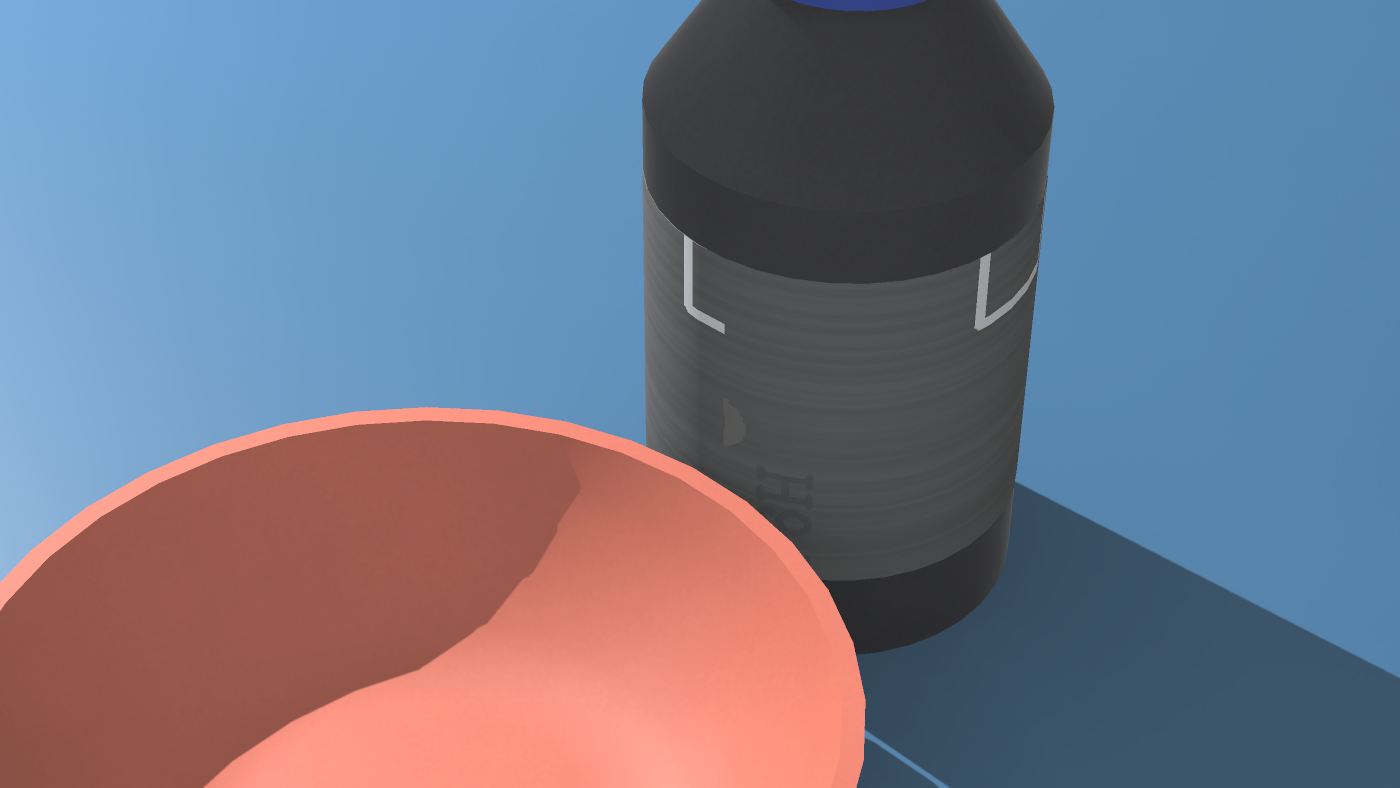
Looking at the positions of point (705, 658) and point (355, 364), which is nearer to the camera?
point (705, 658)

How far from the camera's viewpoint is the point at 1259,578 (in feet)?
1.277

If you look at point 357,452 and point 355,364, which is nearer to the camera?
point 357,452

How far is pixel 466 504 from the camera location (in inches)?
14.70

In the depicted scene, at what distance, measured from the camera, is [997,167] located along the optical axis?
0.332 meters

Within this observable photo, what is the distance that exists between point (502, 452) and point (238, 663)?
0.048 meters

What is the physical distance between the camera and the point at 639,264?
451 mm

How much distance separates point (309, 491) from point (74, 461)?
0.058m

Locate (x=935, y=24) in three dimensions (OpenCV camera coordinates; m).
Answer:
(0.030, -0.047, 0.327)

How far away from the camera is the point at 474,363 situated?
429mm

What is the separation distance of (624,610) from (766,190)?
70 mm

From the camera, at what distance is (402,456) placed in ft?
1.223

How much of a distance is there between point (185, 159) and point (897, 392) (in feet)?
0.598

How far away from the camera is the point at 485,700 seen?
1.192ft

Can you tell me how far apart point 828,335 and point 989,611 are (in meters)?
0.065

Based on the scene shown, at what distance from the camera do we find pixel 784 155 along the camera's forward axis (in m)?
0.327

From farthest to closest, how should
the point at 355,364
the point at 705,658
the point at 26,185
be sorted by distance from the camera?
the point at 26,185
the point at 355,364
the point at 705,658

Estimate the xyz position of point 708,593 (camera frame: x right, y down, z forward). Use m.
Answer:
(0.001, 0.028, 0.359)

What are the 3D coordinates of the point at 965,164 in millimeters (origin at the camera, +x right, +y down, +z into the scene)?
(34, -29, 329)

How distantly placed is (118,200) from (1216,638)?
212 millimetres

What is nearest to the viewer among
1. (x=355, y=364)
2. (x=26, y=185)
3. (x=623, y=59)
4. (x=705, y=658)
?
(x=705, y=658)

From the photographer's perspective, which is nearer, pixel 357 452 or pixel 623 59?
pixel 357 452

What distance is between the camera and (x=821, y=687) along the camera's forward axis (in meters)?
0.335
